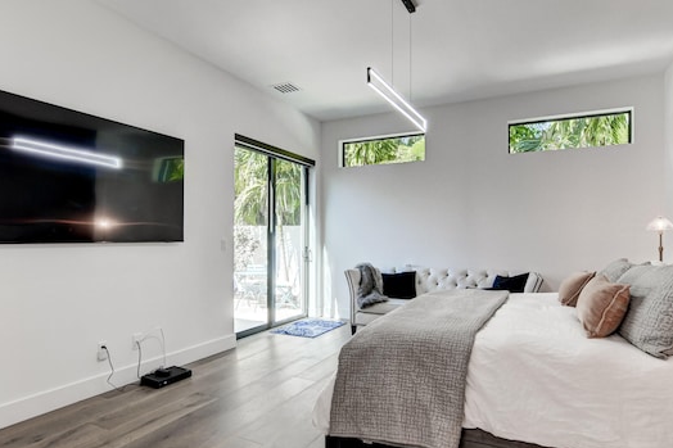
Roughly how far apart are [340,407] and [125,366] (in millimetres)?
2240

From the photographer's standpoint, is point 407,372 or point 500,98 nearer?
point 407,372

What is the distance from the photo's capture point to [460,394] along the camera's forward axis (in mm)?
1776

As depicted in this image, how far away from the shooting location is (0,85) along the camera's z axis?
2.64m

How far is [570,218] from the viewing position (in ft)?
15.3

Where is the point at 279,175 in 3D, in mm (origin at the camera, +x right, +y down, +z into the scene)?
(-776, -661, 5542)

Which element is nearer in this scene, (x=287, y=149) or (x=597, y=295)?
(x=597, y=295)

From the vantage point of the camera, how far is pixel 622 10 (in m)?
3.20

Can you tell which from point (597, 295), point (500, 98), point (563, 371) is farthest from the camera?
point (500, 98)

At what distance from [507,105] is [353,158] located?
223 centimetres

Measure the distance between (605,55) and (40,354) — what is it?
5.45 meters

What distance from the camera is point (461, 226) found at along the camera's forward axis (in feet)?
17.1

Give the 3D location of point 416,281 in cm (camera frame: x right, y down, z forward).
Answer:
(103, 74, 515)

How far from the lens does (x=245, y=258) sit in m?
4.99

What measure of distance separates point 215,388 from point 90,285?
49.0 inches

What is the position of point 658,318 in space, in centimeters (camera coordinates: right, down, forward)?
(140, 41, 172)

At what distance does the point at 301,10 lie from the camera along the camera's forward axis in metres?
3.23

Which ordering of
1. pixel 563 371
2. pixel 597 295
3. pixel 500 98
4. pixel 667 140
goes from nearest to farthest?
1. pixel 563 371
2. pixel 597 295
3. pixel 667 140
4. pixel 500 98

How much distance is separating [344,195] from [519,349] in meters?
4.44

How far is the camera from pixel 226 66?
4.30 m

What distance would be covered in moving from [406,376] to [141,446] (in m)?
1.63

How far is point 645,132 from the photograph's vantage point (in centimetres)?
440

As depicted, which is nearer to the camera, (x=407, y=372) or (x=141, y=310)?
(x=407, y=372)
